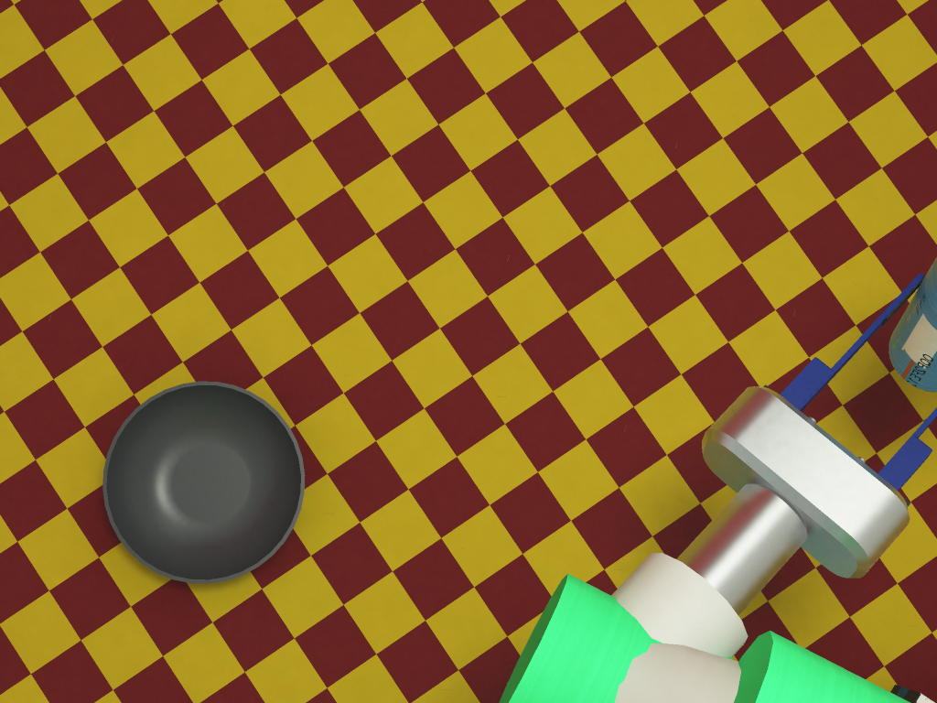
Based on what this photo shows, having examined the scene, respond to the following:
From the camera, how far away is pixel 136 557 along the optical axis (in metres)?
1.25

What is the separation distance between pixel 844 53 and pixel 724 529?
0.60 metres

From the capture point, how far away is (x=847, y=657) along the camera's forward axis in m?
1.29

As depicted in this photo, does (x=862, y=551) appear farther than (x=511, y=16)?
No

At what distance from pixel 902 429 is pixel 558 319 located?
0.947 feet

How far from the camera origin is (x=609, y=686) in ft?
2.69

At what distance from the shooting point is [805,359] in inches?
51.81

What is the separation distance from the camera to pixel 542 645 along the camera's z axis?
0.82 m

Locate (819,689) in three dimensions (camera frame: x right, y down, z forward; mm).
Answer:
(160, 154, 745)

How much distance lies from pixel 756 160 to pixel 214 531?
0.53 metres

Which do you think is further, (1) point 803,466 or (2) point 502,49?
(2) point 502,49

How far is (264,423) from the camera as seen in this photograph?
4.224 feet

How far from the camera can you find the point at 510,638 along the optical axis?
1.29m

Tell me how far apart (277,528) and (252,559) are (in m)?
0.03

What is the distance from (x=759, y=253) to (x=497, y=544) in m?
0.32

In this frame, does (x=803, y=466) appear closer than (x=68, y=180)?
Yes

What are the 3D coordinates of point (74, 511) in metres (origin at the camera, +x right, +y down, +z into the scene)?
(-0.312, 0.126, 1.298)

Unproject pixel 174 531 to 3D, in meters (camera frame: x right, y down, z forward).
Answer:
(-0.232, 0.141, 1.290)

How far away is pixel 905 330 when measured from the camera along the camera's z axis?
97.8 centimetres

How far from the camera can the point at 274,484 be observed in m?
1.29

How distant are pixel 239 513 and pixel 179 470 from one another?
5.8 cm
